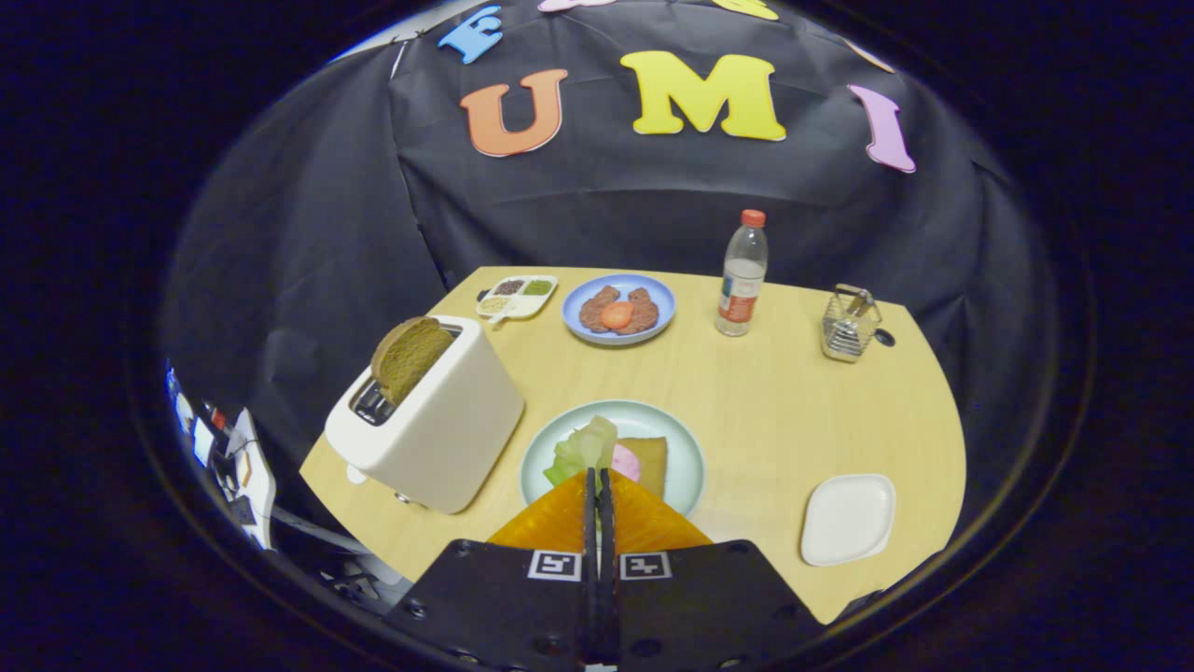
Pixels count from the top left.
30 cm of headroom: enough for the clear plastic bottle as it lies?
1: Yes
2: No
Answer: 1
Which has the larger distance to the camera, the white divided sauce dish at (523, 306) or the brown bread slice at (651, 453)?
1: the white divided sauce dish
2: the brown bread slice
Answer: 1
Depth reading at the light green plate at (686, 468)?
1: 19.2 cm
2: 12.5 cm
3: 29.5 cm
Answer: 3
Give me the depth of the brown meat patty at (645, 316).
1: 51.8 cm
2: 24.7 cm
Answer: 1
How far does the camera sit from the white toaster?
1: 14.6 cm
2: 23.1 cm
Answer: 2
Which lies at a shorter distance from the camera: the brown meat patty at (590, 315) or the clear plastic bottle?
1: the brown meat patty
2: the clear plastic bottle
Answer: 2
